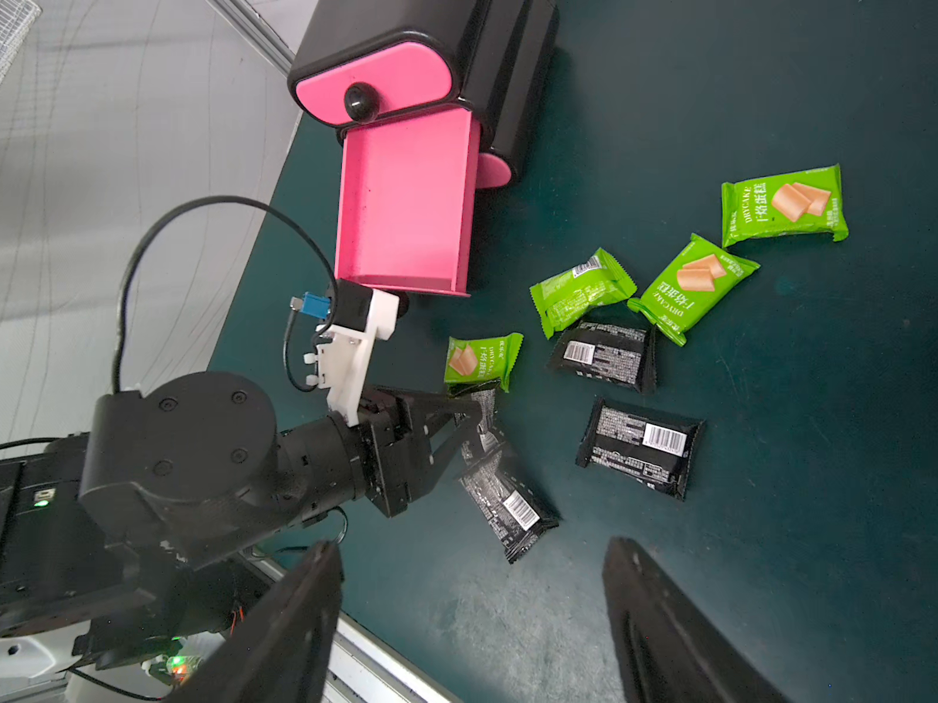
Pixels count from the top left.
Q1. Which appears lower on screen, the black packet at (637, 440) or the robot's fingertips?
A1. the robot's fingertips

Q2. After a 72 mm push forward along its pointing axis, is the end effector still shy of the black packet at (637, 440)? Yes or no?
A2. yes

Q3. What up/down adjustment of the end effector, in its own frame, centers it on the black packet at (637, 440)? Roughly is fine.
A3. down by 11 cm

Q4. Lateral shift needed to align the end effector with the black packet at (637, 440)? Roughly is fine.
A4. right by 13 cm

